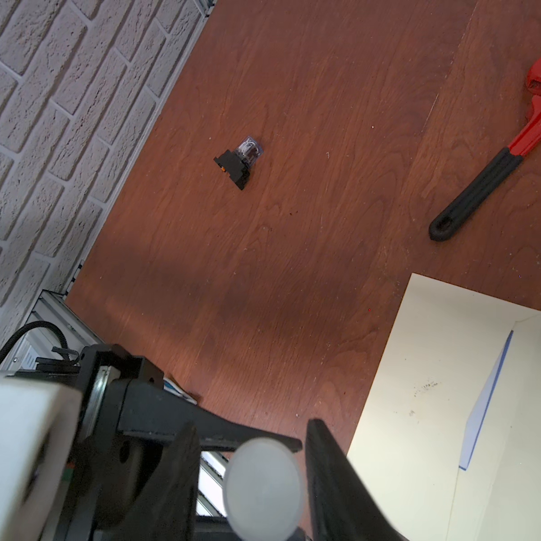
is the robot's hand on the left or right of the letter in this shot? left
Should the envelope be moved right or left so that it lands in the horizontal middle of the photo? left
